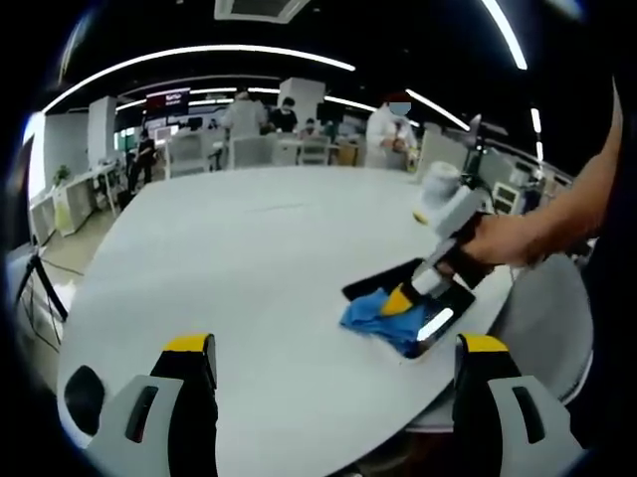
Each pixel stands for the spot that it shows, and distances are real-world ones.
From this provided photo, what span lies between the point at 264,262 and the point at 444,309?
332mm

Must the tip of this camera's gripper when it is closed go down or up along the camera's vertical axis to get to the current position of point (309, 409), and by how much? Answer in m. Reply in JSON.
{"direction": "down", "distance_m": 0.123}

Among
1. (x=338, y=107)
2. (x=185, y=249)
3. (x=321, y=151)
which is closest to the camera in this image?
(x=185, y=249)

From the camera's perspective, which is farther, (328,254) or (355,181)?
(355,181)

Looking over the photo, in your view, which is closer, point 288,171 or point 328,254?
point 328,254

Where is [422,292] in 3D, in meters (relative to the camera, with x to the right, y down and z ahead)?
(0.108, 0.058, 0.220)

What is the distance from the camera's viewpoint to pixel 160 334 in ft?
0.663

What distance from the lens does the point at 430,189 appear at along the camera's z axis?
21.0 cm

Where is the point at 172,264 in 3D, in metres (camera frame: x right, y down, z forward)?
(-0.303, 0.044, 0.329)

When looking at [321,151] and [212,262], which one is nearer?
[212,262]

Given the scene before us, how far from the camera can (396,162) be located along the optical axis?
5.804ft

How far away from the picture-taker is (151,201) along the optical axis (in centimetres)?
60.7

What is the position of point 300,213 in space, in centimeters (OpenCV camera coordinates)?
(-8.0, -8.4, 59.8)

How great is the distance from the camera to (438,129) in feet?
13.701

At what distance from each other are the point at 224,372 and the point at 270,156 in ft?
8.084

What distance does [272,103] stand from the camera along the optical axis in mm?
3704

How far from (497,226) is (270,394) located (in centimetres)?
30.7

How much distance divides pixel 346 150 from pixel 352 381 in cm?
411.0

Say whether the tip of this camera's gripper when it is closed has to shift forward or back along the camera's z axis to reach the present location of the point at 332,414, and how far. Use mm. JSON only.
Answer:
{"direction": "forward", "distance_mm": 40}

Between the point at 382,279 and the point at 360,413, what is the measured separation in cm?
23.8

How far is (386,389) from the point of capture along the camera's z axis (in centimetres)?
19.4

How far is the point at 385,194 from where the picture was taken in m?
0.907

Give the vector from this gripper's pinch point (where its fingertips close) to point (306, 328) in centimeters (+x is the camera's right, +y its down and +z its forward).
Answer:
(-2.7, 6.4, 14.0)

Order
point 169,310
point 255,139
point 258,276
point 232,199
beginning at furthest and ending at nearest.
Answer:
point 255,139
point 232,199
point 258,276
point 169,310

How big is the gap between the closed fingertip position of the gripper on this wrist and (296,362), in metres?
0.135

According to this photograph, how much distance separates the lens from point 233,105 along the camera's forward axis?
2017 mm

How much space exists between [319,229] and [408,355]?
0.364 meters
